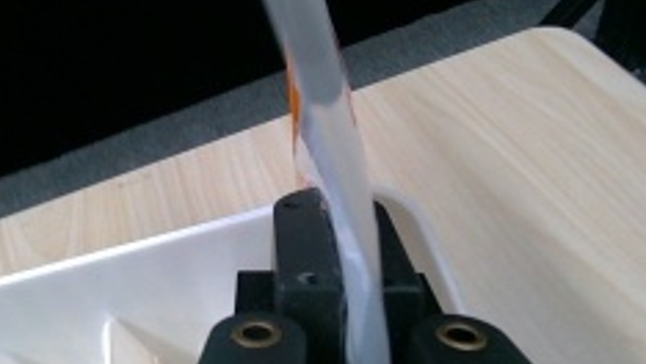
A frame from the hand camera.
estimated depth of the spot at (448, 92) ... 38 centimeters
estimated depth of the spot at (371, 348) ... 8 centimeters
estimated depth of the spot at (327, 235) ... 10 centimeters
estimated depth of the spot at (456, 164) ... 34 centimeters
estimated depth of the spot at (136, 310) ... 23 centimeters
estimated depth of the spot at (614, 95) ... 36 centimeters
